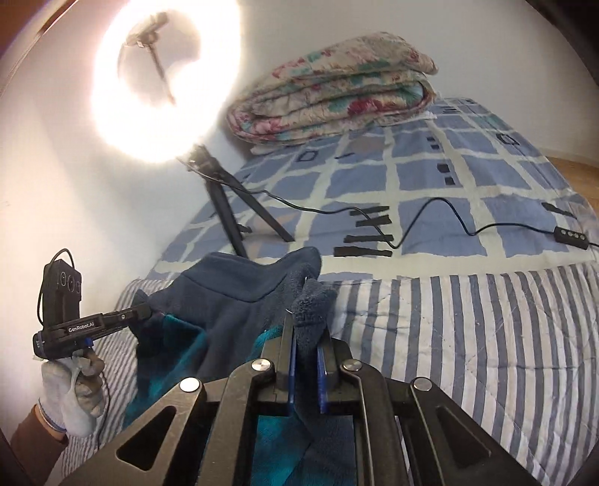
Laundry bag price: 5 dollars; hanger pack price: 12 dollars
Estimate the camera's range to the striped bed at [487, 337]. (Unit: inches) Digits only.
5.2
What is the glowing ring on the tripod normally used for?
Lighting photos or videos
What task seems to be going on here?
Handling or folding a garment
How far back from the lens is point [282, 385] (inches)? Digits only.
2.8
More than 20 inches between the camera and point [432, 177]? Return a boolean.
false
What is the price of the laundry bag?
5 dollars
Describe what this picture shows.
Two grippers, one held by a gloved hand, are holding a dark blue and teal piece of fabric on a bed, with a lit ring light and a folded floral quilt behind.
